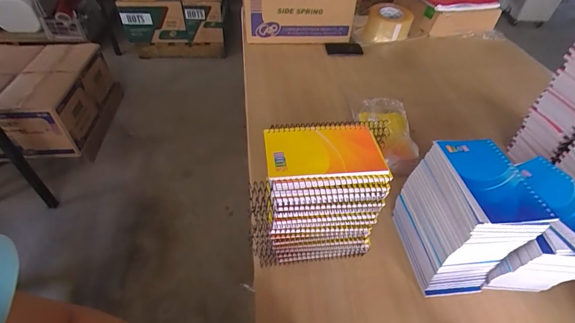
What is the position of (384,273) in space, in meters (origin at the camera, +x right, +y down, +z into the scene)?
(0.142, 0.163, 0.471)

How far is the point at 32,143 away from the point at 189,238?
1035 millimetres

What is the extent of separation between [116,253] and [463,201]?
1.70 meters

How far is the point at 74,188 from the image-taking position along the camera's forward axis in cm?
192.2

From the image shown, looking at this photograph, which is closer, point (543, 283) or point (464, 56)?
point (543, 283)

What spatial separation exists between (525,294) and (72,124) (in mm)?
2013

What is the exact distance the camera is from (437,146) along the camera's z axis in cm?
44.5

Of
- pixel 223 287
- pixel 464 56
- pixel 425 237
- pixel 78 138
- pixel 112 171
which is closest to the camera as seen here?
pixel 425 237

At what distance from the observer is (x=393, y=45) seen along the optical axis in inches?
41.31

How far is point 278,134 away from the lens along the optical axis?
408mm

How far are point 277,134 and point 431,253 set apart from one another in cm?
26.0

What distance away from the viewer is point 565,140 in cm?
57.2

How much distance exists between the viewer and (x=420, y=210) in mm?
473

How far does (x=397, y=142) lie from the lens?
61.3 cm

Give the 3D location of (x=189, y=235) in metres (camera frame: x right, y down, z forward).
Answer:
(-0.515, 0.390, 1.700)

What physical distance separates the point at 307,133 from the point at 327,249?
175 millimetres

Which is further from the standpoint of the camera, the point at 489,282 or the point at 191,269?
the point at 191,269

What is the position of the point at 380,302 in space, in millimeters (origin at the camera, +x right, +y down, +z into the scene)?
(127, 193, 444)

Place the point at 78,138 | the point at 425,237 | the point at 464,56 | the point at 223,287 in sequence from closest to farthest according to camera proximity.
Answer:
the point at 425,237 < the point at 464,56 < the point at 223,287 < the point at 78,138

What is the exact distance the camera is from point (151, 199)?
1831 millimetres

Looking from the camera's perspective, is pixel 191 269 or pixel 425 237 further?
pixel 191 269

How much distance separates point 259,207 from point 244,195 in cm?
153.8

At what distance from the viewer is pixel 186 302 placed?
1404mm
